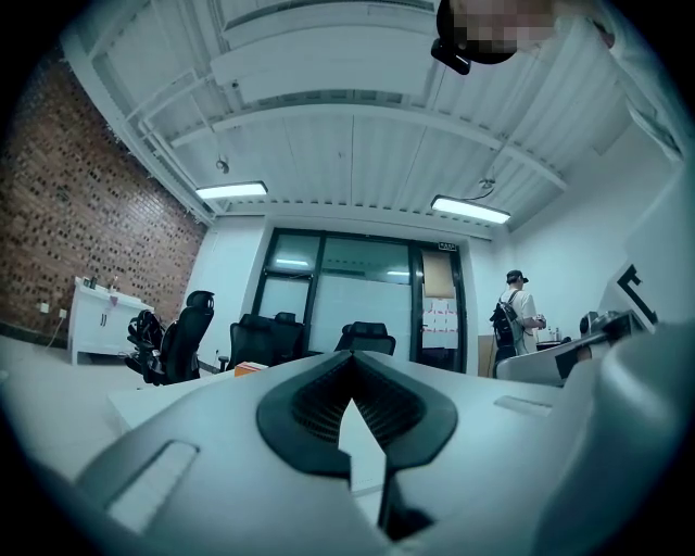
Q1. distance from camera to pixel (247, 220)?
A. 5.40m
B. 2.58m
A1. B

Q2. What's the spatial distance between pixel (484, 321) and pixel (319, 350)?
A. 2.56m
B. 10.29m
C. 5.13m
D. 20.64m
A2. A

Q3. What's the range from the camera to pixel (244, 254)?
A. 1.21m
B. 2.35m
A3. B

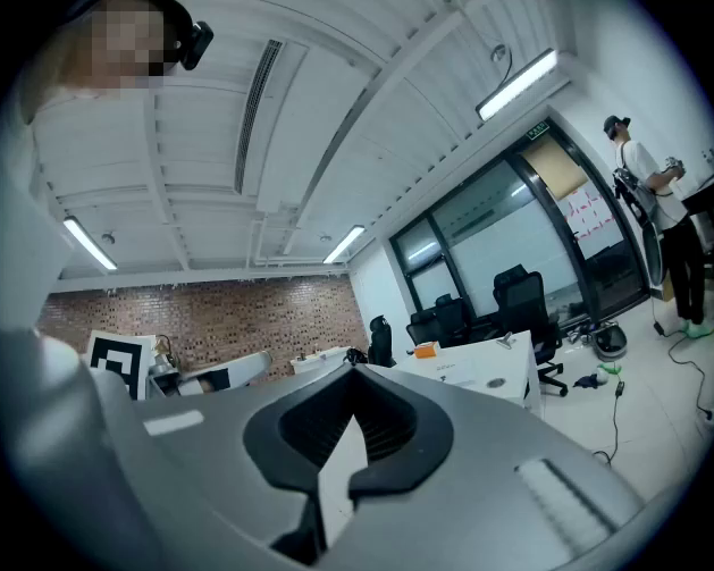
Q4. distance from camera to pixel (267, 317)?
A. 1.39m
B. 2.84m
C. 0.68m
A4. B

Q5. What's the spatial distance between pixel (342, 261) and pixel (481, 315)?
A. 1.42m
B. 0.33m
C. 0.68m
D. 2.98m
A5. D

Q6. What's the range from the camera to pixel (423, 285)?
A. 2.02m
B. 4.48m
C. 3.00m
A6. C

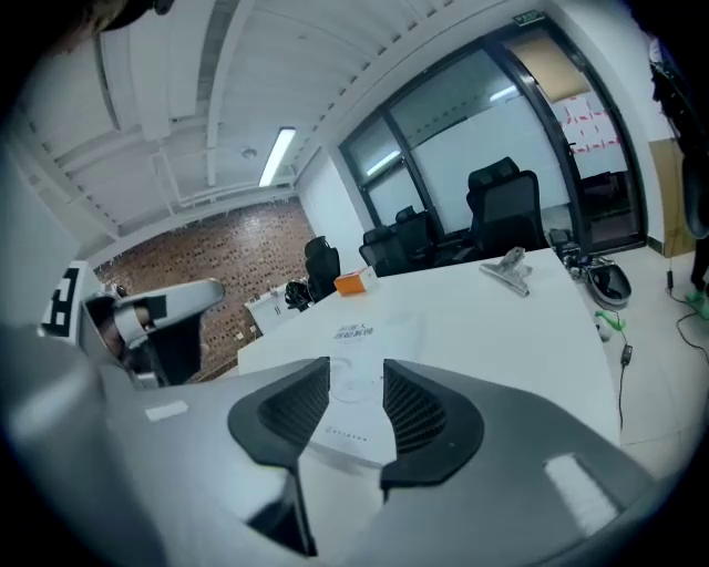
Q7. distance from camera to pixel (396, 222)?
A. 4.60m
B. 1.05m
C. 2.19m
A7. C

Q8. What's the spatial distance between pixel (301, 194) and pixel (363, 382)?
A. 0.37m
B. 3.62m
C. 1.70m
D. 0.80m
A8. B

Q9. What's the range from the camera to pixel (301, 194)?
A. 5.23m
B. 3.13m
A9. B

